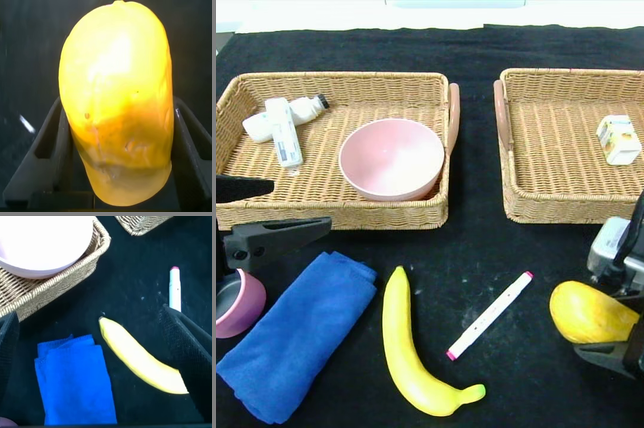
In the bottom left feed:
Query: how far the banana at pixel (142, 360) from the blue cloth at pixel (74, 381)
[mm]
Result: 103
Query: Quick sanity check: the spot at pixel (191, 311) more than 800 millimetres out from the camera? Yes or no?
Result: No
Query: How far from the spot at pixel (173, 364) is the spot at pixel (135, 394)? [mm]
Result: 81
